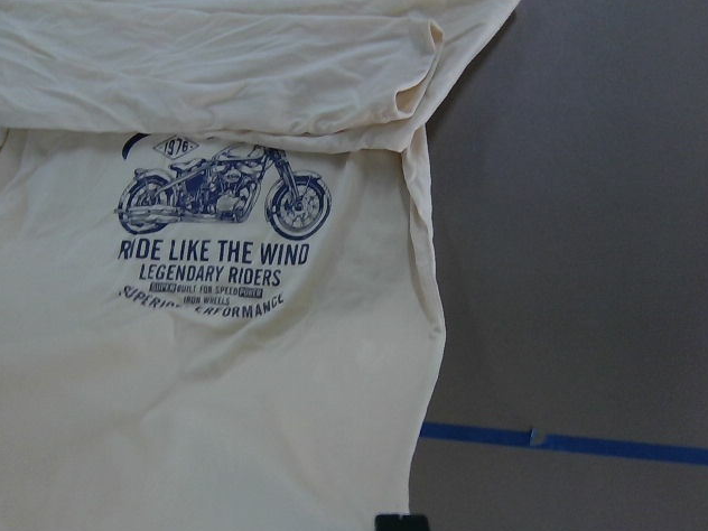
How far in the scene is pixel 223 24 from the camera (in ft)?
1.410

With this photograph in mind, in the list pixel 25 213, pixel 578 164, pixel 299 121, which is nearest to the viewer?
pixel 578 164

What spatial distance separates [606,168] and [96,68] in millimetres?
417

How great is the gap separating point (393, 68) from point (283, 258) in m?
0.172

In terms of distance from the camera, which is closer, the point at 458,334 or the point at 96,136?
the point at 458,334

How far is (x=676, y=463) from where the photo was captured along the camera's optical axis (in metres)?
0.327

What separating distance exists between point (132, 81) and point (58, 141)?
0.085 meters

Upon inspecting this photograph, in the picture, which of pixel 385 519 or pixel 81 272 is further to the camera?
pixel 81 272

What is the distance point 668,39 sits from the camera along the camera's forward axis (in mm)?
382

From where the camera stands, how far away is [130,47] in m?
0.436

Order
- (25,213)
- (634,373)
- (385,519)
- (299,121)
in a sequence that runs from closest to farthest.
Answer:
(385,519)
(634,373)
(299,121)
(25,213)

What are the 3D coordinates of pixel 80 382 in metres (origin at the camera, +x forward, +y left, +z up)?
(0.392, 0.207, -0.088)

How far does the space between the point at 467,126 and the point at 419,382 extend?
19.4 centimetres

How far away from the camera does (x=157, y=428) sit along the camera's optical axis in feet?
1.222

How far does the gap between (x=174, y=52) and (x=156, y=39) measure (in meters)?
0.021

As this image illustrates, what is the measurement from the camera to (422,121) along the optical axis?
39.5 centimetres

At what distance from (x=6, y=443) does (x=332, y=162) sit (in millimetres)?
326

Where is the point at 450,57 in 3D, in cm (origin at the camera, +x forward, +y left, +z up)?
(40.1, -7.5, 16.1)

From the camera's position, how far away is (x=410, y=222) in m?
0.380

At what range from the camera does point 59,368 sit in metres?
0.398

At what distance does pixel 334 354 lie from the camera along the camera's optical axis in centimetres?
37.1

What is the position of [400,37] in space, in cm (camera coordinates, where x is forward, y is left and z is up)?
(41.2, -3.7, 18.2)

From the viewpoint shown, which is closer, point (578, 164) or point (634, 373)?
point (634, 373)
